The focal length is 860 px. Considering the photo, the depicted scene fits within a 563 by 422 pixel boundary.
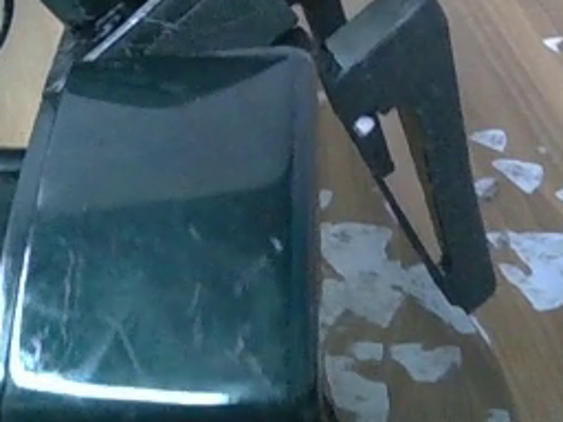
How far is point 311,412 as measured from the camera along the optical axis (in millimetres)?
73

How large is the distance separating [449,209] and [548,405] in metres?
0.11

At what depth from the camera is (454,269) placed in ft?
0.62

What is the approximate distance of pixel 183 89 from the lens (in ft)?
0.28

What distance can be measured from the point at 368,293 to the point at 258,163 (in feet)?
0.68

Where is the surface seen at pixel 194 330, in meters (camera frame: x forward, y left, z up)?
(0.074, 0.007, -0.010)

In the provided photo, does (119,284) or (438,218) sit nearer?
(119,284)

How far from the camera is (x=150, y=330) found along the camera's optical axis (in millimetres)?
74

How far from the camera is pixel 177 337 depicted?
0.241 feet

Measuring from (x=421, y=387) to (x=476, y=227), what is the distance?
9.4 cm

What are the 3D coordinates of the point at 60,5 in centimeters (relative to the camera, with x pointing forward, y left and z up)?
(17.9, 4.7, 4.3)

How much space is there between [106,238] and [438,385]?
0.20 metres

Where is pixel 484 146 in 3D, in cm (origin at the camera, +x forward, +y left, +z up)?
(30.4, -7.2, 2.3)

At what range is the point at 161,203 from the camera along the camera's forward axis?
79 mm

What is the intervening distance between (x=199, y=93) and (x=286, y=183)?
14 millimetres

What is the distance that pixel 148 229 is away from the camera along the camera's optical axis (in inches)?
3.06

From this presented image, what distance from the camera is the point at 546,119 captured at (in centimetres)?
30.6

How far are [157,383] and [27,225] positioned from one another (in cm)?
2.0

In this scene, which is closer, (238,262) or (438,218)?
(238,262)

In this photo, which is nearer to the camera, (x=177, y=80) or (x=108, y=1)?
(x=177, y=80)

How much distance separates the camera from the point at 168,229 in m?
0.08
